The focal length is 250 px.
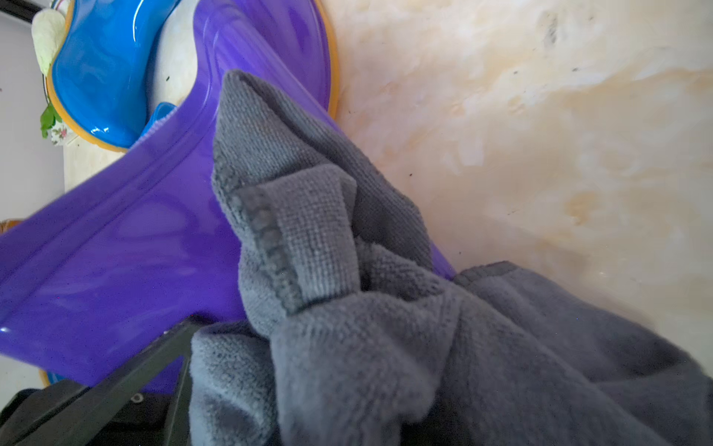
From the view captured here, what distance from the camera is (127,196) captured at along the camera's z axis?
101 mm

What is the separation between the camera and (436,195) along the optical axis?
0.155 meters

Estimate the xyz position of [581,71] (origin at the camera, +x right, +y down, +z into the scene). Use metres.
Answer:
(0.114, -0.065, 0.122)

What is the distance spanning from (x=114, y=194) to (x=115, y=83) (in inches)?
12.03

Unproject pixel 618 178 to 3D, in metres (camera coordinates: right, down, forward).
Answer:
(0.125, -0.015, 0.115)

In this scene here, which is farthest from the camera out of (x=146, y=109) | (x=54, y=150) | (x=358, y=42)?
(x=54, y=150)

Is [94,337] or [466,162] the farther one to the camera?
[466,162]

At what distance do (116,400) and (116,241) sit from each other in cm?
6.3

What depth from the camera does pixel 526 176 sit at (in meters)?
0.132

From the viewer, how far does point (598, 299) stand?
0.118m

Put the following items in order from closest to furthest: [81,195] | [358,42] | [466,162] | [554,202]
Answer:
[81,195] → [554,202] → [466,162] → [358,42]

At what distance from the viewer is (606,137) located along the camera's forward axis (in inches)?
4.61

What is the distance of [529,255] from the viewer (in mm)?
131

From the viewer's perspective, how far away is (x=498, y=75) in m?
0.139

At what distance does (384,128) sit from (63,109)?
0.358m

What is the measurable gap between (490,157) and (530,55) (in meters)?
0.052

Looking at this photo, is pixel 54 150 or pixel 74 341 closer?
pixel 74 341

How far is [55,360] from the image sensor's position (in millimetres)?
102

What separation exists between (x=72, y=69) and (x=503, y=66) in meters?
0.435

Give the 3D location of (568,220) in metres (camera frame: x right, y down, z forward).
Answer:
(0.110, 0.003, 0.124)

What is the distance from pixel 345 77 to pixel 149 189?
0.474ft

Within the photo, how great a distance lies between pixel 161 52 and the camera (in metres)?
0.328

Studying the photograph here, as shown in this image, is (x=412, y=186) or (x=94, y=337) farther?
(x=412, y=186)
